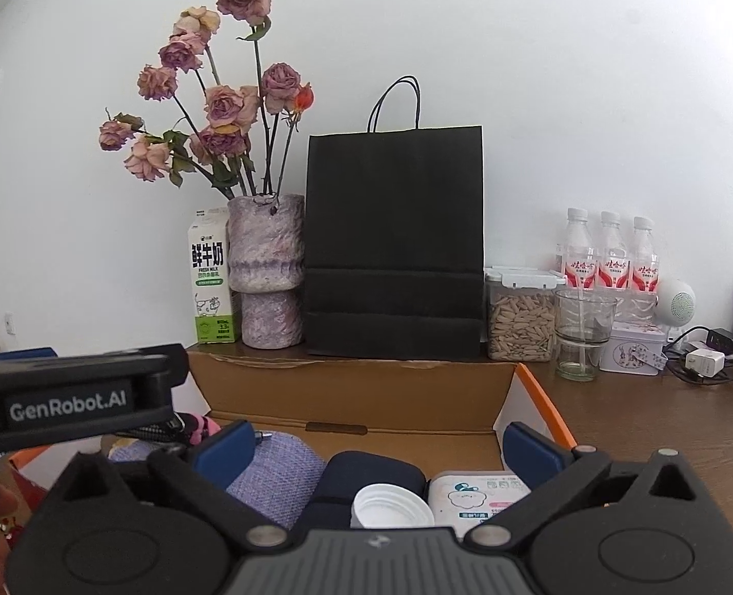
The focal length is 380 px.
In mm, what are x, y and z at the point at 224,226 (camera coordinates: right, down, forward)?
(-237, -123, 605)

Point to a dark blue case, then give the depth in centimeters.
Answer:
(375, 471), 22.5 centimeters

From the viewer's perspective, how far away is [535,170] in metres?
0.554

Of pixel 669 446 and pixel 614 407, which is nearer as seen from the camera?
pixel 669 446

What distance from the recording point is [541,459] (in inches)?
3.74

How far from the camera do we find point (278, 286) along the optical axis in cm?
56.9

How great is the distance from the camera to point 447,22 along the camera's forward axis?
53.6 cm

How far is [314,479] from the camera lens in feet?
0.755

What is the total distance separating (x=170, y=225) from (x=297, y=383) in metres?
0.576

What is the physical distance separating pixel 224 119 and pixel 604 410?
586mm

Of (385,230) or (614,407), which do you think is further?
(385,230)

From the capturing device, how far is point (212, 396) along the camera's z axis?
361 millimetres

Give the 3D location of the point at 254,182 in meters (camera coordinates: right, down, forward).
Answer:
(-0.173, -0.179, 0.555)

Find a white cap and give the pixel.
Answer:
(391, 507)

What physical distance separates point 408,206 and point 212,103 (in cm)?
30.6

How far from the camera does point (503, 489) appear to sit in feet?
0.605

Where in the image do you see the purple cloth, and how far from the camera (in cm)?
(277,476), 20.7 cm

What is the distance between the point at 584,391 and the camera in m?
0.403

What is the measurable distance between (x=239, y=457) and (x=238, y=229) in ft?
1.641

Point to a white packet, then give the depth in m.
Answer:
(477, 494), 0.183 m

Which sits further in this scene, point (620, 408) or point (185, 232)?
point (185, 232)
